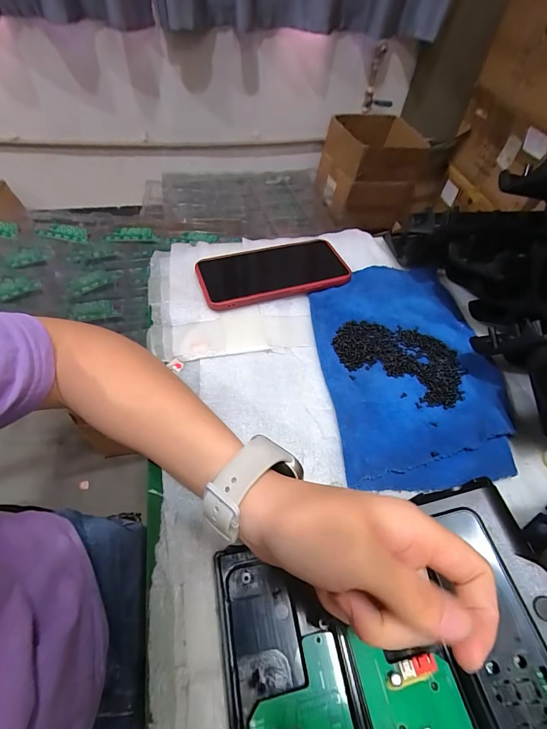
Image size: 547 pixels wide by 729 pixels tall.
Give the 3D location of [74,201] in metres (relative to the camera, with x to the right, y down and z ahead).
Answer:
(-0.818, -0.668, 1.435)

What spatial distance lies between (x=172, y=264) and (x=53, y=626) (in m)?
0.36

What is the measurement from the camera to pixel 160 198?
4.600 feet

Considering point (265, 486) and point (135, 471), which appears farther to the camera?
point (135, 471)

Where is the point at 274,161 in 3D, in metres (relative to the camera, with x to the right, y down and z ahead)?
(0.004, -0.874, 1.504)

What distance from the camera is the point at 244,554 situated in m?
0.23

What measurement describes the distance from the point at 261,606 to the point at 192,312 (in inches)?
10.33

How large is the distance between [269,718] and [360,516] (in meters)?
0.13

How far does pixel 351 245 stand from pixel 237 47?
1075 mm

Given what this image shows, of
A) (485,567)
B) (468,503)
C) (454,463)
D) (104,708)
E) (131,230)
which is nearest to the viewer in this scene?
(485,567)

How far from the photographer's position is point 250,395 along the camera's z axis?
308 millimetres

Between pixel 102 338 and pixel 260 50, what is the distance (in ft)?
3.98

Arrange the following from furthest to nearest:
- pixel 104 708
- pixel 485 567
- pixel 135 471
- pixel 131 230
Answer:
1. pixel 135 471
2. pixel 131 230
3. pixel 104 708
4. pixel 485 567

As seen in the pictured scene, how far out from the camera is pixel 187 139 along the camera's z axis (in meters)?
1.40

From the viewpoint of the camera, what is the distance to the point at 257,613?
0.22 meters

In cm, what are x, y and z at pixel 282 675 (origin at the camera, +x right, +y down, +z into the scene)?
(0.5, 17.8, 20.0)

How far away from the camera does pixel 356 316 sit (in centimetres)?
36.5

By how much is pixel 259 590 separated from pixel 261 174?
1581mm

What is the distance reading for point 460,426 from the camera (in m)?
0.30

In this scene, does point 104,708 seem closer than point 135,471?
Yes

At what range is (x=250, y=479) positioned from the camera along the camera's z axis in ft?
0.60

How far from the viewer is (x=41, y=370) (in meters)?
0.26

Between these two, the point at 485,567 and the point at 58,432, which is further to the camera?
the point at 58,432
